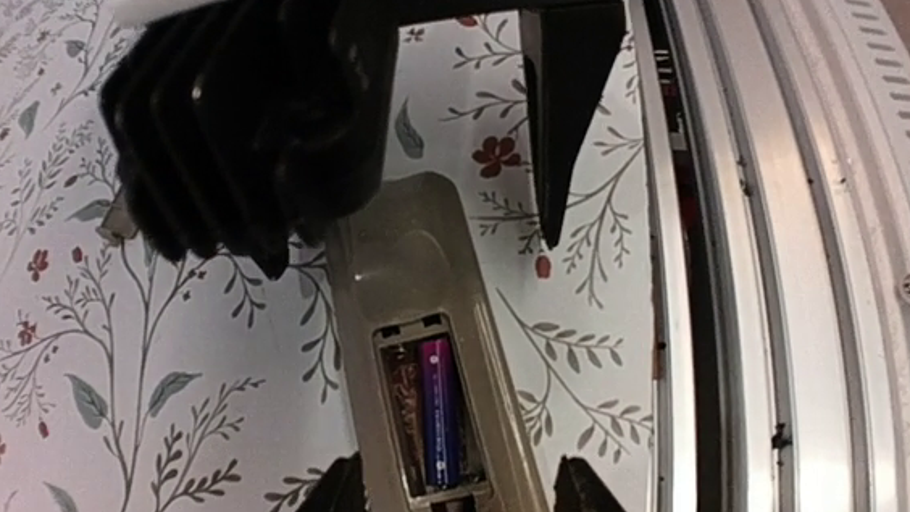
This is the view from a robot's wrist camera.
Centering the tool tip on the magenta-tipped battery at (439, 383) calls for a sideways translation of 0.006 m to the left.
